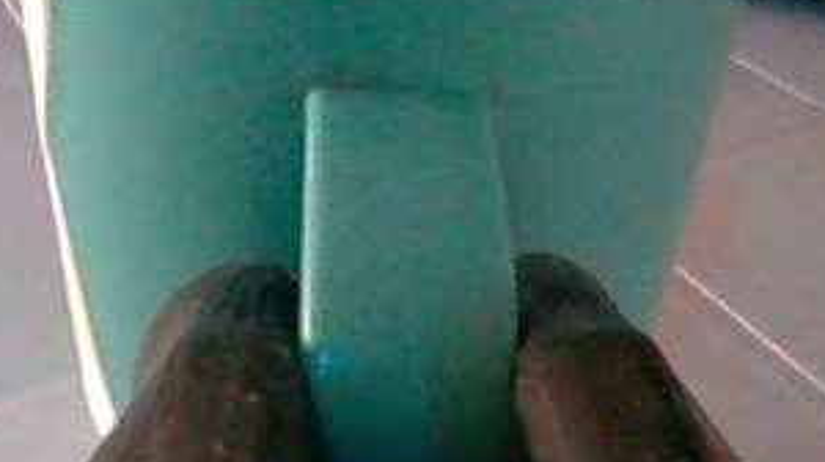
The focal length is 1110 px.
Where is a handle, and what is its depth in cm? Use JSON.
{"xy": [408, 276], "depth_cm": 7.7}
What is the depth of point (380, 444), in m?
0.073
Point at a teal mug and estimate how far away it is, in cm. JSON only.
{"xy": [378, 9], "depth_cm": 8.7}
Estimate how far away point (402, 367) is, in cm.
7.4
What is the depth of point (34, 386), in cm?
19.0
